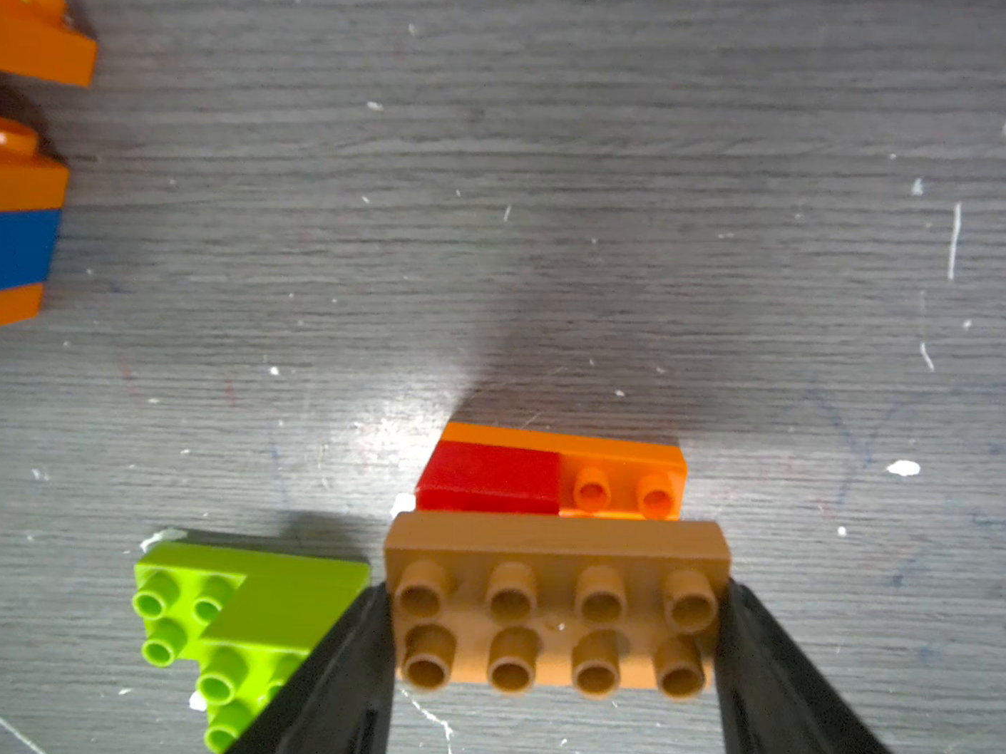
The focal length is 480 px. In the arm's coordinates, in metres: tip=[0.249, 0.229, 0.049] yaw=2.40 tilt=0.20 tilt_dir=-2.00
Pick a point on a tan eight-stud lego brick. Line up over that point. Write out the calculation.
Tan eight-stud lego brick: pixel (555, 609)
Where the gripper would land: (572, 608)
Offset right in the image ≈ -0.003 m
Offset up in the image ≈ 0.006 m
Image right, in the arm's axes = (cos(yaw), sin(yaw)) = (cos(2.40), sin(2.40)) = (-0.737, 0.675)
Image up, in the arm's axes = (-sin(yaw), cos(yaw)) = (-0.675, -0.737)
Move = offset right * image right + offset up * image up = -0.003 * (-0.737, 0.675) + 0.006 * (-0.675, -0.737) = (-0.002, -0.006) m
Goal = tip + move = (0.249, 0.229) + (-0.002, -0.006) = (0.247, 0.223) m
Length of the move = sqrt((-0.002)^2 + (-0.006)^2) = 0.006 m
Lined up before the move (within 0.02 m)? 0.006 < 0.02, so yes
